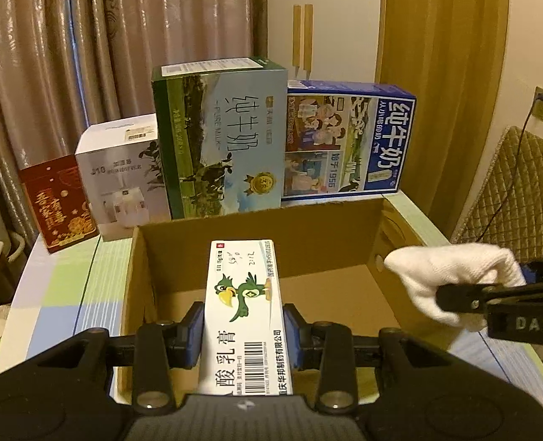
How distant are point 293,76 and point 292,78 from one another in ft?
0.042

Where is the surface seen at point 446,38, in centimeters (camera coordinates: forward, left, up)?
(59.3, -44.6, 45.5)

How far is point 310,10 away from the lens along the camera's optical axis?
795 mm

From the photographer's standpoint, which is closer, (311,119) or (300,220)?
(300,220)

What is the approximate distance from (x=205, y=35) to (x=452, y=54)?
100.7 cm

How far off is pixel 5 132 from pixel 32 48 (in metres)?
0.416

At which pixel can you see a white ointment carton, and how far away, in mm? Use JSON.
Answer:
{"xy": [243, 303], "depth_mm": 142}

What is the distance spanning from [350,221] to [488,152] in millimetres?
777

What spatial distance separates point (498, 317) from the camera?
126mm

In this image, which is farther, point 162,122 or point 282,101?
point 282,101

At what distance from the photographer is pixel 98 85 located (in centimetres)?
110.8

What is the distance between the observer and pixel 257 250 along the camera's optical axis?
16.8cm

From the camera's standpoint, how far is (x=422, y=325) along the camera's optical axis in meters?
0.348

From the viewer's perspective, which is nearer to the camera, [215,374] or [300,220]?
[215,374]

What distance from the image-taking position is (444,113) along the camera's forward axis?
729mm

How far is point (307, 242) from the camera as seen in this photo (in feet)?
1.407

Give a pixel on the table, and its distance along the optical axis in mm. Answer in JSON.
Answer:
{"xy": [56, 299], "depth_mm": 398}

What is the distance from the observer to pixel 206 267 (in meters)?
0.413

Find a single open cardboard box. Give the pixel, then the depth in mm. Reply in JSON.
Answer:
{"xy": [330, 292], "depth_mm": 449}

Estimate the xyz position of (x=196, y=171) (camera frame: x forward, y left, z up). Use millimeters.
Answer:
(495, 121, 80)
